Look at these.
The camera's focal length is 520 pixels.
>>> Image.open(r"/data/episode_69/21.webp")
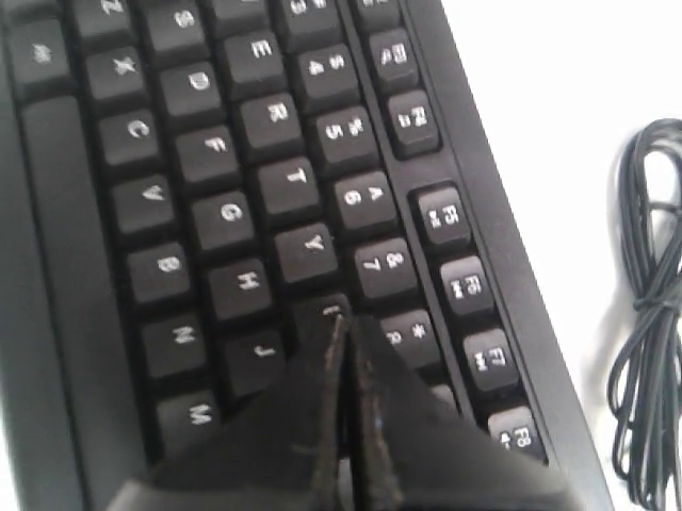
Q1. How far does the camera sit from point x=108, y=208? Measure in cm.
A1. 14.0

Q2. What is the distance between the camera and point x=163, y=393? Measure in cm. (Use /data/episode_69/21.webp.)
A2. 13.0

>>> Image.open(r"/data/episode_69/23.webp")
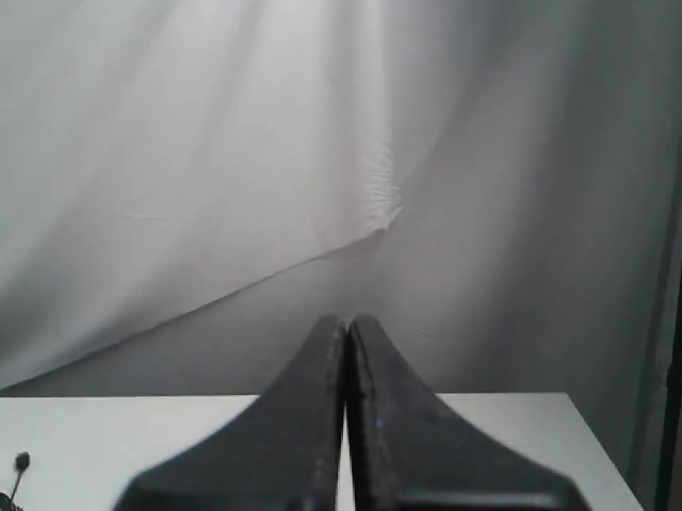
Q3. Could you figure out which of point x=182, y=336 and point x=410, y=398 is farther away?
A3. point x=182, y=336

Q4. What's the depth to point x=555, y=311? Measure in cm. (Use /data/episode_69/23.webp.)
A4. 95.8

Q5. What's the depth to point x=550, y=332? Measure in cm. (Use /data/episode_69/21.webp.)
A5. 13.7

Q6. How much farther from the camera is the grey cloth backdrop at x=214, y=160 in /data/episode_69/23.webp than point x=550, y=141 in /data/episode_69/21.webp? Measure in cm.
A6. 69.7

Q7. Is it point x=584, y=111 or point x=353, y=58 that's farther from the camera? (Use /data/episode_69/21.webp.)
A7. point x=584, y=111

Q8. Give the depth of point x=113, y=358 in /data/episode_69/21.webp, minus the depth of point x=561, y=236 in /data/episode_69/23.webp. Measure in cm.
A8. -78.8

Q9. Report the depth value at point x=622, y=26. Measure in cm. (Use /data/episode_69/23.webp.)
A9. 82.2

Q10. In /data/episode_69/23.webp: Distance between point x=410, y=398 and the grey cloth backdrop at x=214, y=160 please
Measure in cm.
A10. 83.3

